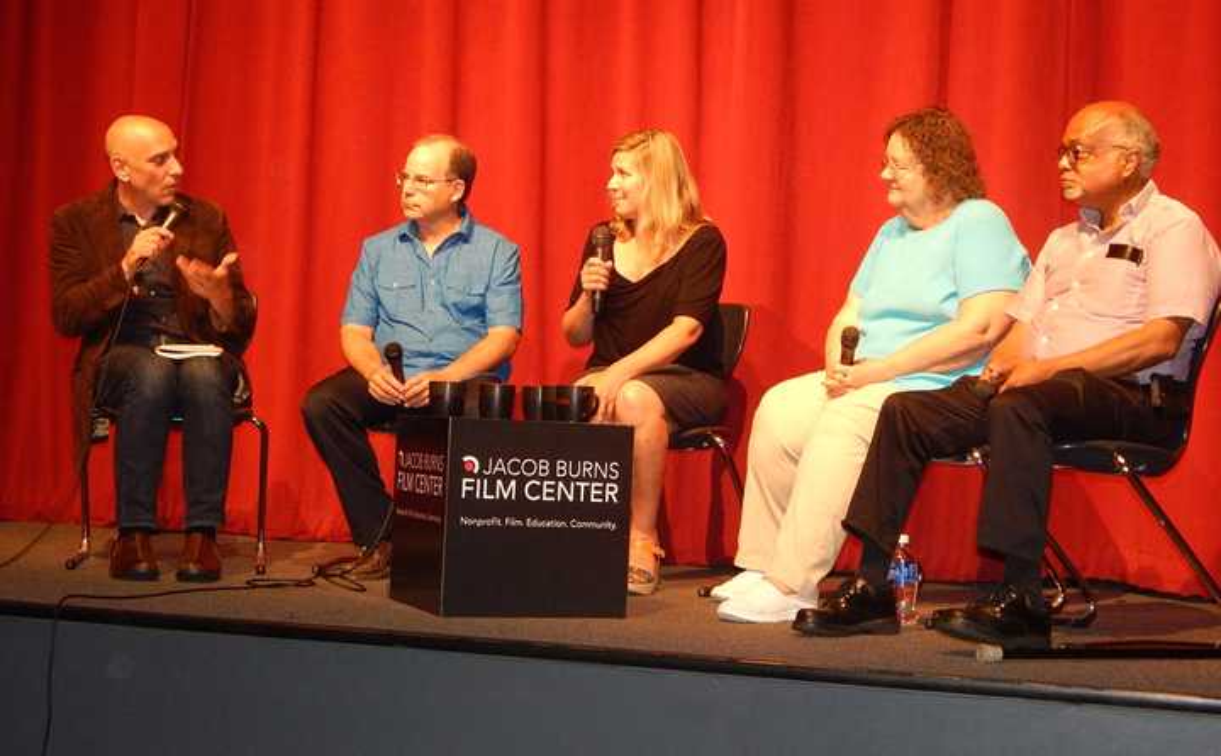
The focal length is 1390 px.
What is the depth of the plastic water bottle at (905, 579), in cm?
361.5
